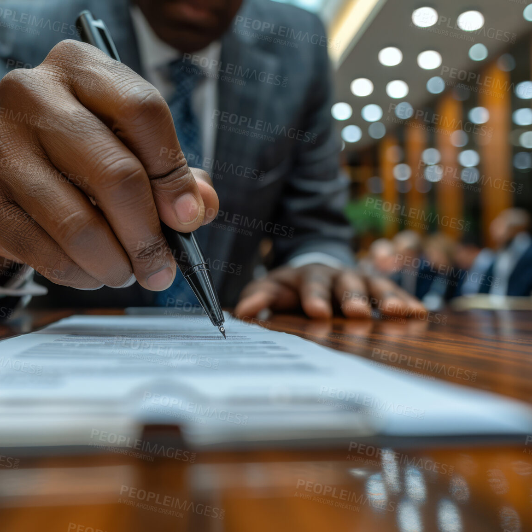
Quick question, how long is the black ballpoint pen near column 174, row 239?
12.3 cm

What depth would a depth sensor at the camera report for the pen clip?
21.4 cm

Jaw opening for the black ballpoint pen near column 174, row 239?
1.0 cm

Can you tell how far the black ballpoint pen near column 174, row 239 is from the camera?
18.7 cm

